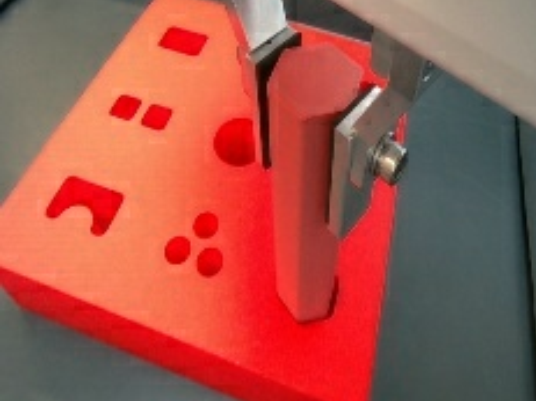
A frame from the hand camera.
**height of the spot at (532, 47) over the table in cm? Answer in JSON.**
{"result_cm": 19.7}

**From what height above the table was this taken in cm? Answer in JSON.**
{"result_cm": 23.0}

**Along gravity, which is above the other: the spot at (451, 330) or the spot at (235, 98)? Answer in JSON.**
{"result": "spot at (235, 98)"}

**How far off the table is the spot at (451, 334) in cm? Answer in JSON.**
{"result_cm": 0.0}

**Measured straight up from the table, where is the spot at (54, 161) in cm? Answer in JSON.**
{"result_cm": 4.8}

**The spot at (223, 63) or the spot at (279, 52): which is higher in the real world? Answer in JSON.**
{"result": "spot at (279, 52)"}

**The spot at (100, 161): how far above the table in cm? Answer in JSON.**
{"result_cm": 4.9}

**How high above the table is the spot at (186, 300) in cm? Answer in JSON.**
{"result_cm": 4.9}

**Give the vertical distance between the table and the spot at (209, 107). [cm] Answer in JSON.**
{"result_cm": 4.9}

